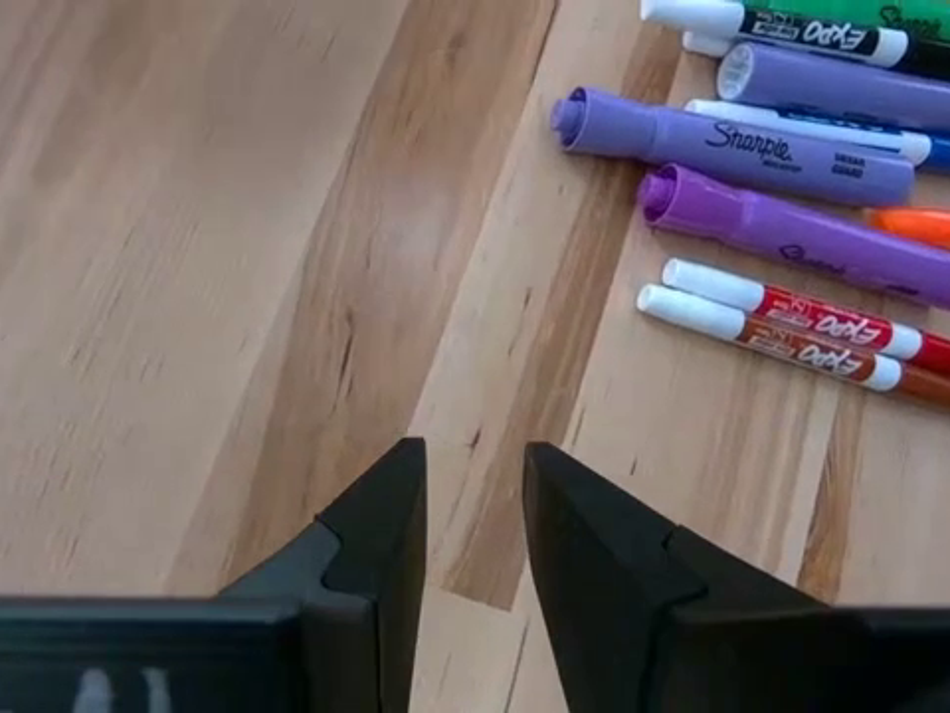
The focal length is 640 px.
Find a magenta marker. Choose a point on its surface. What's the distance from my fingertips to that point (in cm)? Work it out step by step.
Where the fingertips would meet: at (487, 475), depth ~ 11.0 cm
Magenta marker: at (772, 228), depth ~ 19.5 cm
Ahead = object depth - fingertip depth = 19.5 - 11.0 = 8.5 cm
Right of the fingertips ~ 9.5 cm
Down from the fingertips ~ -6.0 cm
Distance = sqrt(ahead**2 + right**2 + down**2) = sqrt(8.5**2 + 9.5**2 + (-6.0)**2) = 14.1 cm
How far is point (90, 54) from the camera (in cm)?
16.6
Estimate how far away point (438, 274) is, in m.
0.182
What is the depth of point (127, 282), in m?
0.162
